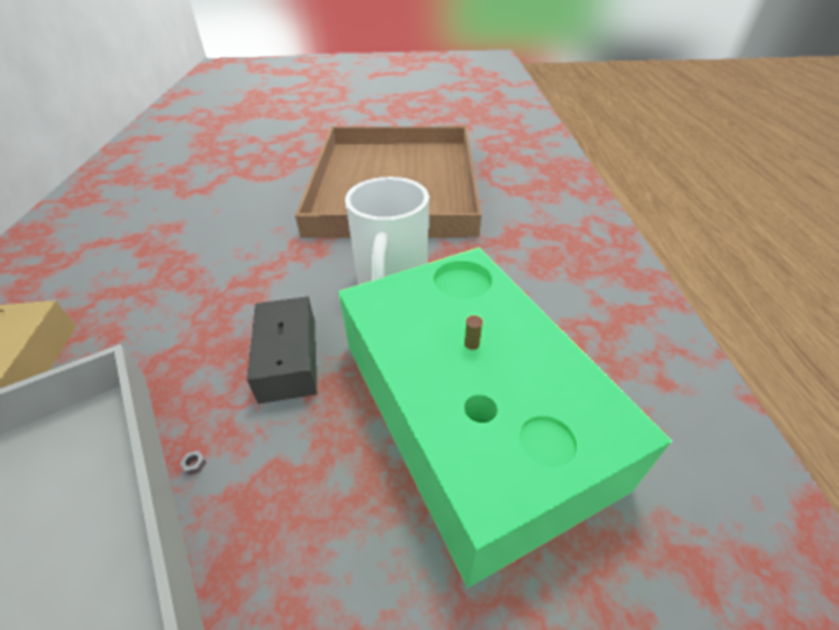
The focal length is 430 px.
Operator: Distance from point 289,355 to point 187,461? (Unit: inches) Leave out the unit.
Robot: 4
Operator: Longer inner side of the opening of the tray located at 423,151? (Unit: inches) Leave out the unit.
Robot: 9
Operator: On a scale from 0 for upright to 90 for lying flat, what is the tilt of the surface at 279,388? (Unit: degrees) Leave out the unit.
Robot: 0
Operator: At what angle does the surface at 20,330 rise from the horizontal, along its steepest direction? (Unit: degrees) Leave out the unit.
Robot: 1
